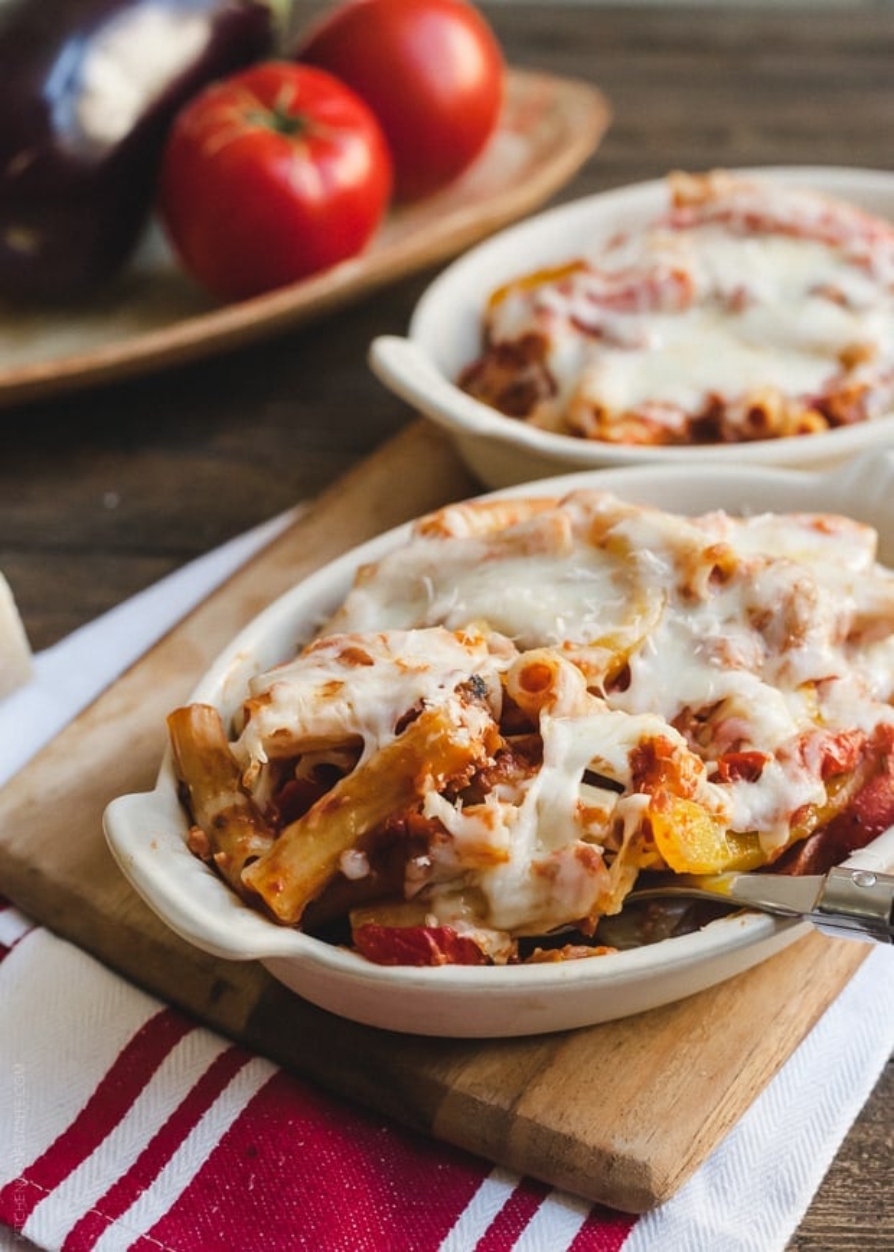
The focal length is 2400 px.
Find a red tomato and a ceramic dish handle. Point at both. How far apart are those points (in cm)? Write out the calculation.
Red tomato: pixel (271, 179), depth ≈ 71.3 cm
Ceramic dish handle: pixel (426, 385), depth ≈ 63.5 cm
Difference in the image plane ≈ 8.3 cm
Depth difference = 71.3 - 63.5 = 7.8 cm
Straight-line distance = √(difference in the image plane² + depth difference²) = √(8.3² + 7.8²) = 11.4 cm
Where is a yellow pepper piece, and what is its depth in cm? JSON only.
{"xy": [700, 840], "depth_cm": 47.9}
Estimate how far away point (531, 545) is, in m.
0.537
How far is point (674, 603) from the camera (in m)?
0.521
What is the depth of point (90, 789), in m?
0.564
